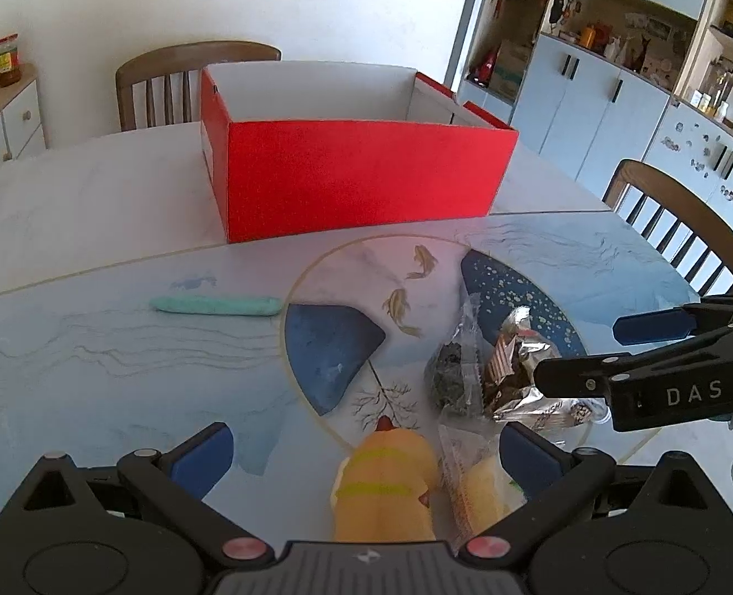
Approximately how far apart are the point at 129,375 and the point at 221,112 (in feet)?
0.663

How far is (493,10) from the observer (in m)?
2.442

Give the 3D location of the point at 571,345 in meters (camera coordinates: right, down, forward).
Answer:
(0.172, 0.038, 0.317)

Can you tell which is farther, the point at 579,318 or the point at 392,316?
the point at 579,318

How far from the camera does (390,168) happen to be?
0.341 m

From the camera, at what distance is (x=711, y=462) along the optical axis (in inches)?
9.58

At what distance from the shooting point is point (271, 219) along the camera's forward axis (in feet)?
1.088

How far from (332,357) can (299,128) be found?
0.164m

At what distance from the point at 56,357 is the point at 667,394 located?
32.7 cm

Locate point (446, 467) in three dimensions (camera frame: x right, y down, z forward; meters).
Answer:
(0.042, 0.088, 0.201)

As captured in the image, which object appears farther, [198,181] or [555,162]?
[555,162]

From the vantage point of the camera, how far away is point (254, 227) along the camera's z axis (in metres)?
0.331

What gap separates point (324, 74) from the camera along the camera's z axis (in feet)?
1.483

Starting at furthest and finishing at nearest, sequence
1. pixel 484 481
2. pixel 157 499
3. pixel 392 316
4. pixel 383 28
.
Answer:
pixel 383 28, pixel 392 316, pixel 484 481, pixel 157 499

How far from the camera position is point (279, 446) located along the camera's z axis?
214 millimetres

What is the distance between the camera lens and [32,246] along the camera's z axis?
0.952 feet

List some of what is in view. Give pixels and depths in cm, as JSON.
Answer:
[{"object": "yellow toy", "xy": [385, 484], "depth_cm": 16.2}, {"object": "foil packs", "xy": [519, 368], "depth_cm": 22.6}, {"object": "red box", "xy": [360, 179], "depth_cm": 33.9}, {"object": "mint-green bar", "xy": [216, 305], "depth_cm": 27.7}]

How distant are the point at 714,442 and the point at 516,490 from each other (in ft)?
0.879
